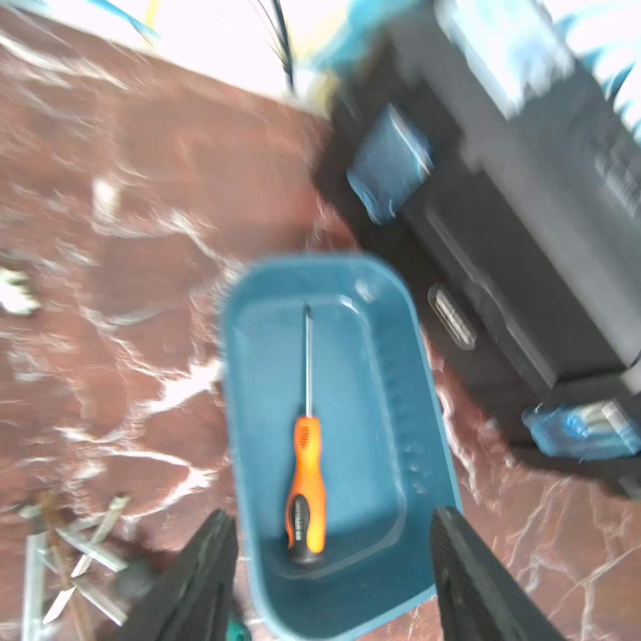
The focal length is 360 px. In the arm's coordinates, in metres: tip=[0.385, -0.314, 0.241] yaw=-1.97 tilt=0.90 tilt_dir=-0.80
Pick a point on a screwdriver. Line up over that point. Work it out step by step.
Screwdriver: at (306, 501)
Going straight down, the gripper lands at: (208, 477)
Gap right in the picture ≈ 0.074 m
Gap up in the picture ≈ -0.018 m
Picture right, in the arm's axes = (cos(yaw), sin(yaw)) = (cos(-1.97), sin(-1.97)) = (-0.389, -0.921)
Picture up, in the arm's axes = (-sin(yaw), cos(yaw)) = (0.921, -0.389)
Move = gap right * picture right + gap up * picture up = 0.074 * (-0.389, -0.921) + (-0.018) * (0.921, -0.389) = (-0.045, -0.061) m
Goal = tip + move = (0.385, -0.314) + (-0.045, -0.061) = (0.340, -0.375) m
Distance to move = sqrt((-0.045)^2 + (-0.061)^2) = 0.076 m
Lined up before the move (within 0.02 m)? 0.076 >= 0.02, so no
